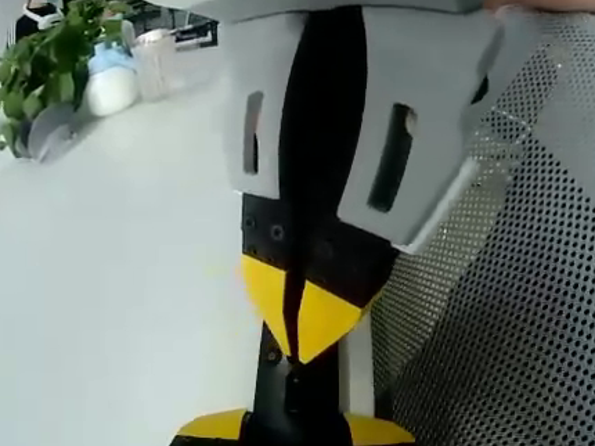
- closest to cam between the spot at 258,258 and the spot at 375,295?
- The spot at 375,295
- Has the spot at 280,364 got more than 10 centimetres of space between it and the camera? Write 1 for yes and 0 for no.
- 1
- Is the camera more than 13 centimetres away from the spot at 274,17? Write 1 for yes and 0 for no.
- 0
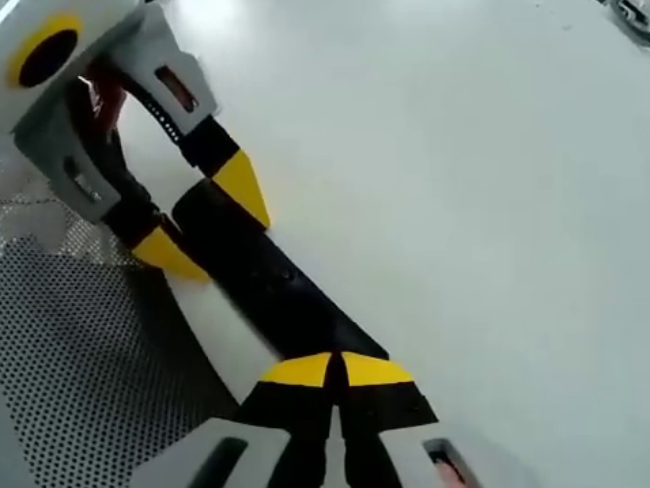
- closest to cam between the spot at 288,363 and the spot at 454,204?
- The spot at 288,363
- Has the spot at 335,317 got more than 10 centimetres of space between it and the camera? Write 1 for yes and 0 for no.
- 1
- Is the camera more than 40 centimetres away from the spot at 507,53? Write 1 for yes and 0 for no.
- 0
